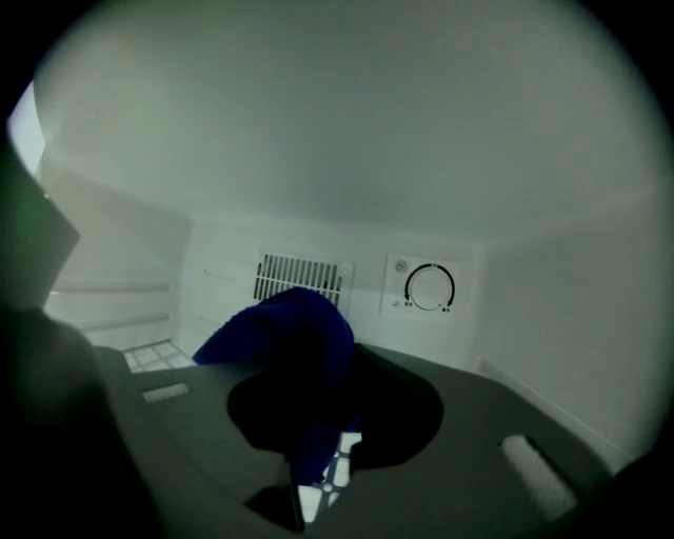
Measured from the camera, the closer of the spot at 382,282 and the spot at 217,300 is the spot at 382,282.
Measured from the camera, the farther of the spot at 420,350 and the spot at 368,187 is the spot at 420,350.
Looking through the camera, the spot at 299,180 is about 9.9 centimetres away.
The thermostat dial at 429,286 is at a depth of 12.6 centimetres.
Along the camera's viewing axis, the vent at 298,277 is 14.4 centimetres out.
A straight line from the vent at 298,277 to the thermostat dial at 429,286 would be 11.6 centimetres long.
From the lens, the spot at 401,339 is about 12.6 centimetres away.
